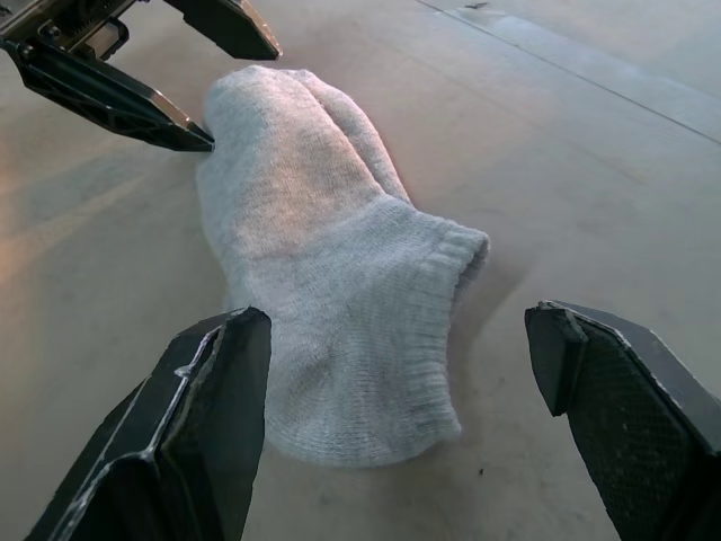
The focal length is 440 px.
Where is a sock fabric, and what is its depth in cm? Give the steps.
Location: (354, 273)
Edges: (228, 293), (457, 224)
Apparent span = √((457 − 228)² + (293 − 224)²) = 239 px
True span ≈ 8.3 cm
Distance = focal length × true span / apparent span = 440 × 8.3 / 239 = 15.3 cm
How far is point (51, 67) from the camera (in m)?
0.176
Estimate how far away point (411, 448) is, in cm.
12.5
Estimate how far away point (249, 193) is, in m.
0.167
